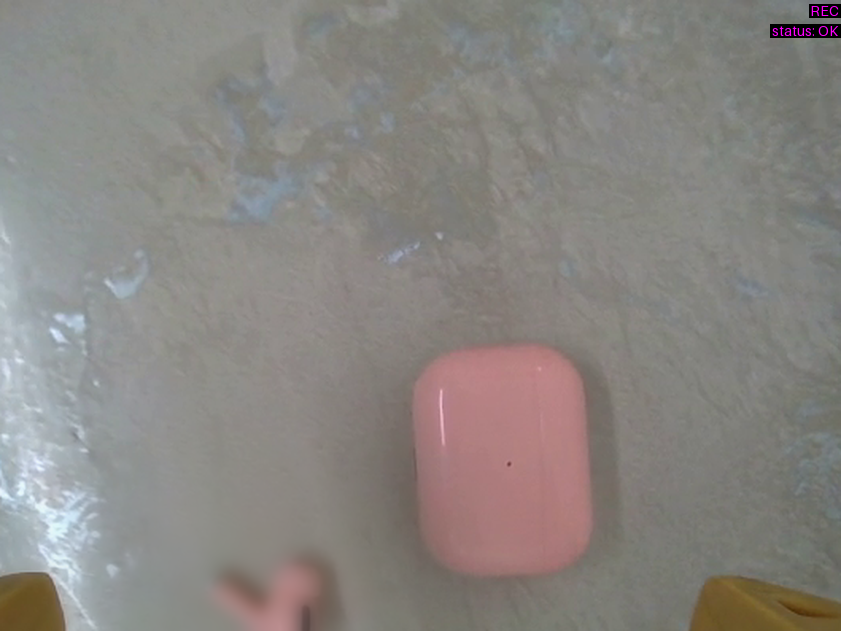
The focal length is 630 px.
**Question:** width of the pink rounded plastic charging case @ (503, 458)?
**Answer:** My estimate is 44 mm.

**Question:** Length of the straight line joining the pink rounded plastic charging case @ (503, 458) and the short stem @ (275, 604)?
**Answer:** Approximately 71 mm.

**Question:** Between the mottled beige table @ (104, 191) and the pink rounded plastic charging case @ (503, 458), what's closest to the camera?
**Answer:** That's the pink rounded plastic charging case.

